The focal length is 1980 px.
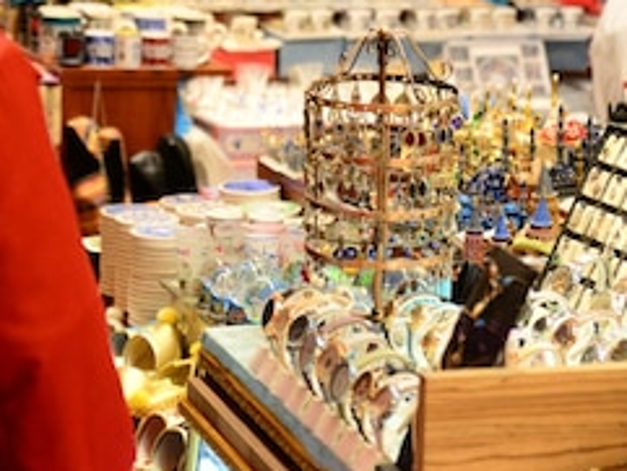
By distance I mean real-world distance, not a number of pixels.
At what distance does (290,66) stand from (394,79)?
4147 mm

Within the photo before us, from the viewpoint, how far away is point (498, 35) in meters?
7.32

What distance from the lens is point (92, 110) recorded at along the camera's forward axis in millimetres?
5105

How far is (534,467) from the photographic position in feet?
6.08

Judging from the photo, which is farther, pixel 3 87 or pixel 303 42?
pixel 303 42

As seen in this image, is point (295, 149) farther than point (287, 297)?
Yes

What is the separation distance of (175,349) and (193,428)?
766 mm

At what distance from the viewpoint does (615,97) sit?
5.54 metres

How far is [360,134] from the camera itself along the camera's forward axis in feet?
8.15

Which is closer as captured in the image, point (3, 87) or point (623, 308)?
point (3, 87)

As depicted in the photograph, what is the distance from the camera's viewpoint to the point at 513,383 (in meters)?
1.82

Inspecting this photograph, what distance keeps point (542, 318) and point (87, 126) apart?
9.08ft

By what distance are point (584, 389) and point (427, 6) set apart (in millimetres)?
5726

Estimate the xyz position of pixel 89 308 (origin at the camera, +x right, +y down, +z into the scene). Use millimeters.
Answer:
(-177, 58, 1566)

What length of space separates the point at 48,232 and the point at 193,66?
3.80m

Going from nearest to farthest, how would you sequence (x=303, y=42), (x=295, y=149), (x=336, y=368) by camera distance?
1. (x=336, y=368)
2. (x=295, y=149)
3. (x=303, y=42)

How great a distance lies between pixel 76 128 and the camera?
475 cm

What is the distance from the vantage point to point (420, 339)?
223 centimetres

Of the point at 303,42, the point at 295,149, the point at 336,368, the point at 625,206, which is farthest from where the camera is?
the point at 303,42

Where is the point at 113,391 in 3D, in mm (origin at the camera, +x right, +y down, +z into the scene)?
(-161, 126, 1596)

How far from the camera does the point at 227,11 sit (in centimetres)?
737

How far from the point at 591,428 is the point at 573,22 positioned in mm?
5799

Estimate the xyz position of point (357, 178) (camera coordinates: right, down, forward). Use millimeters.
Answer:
(56, -72, 2488)
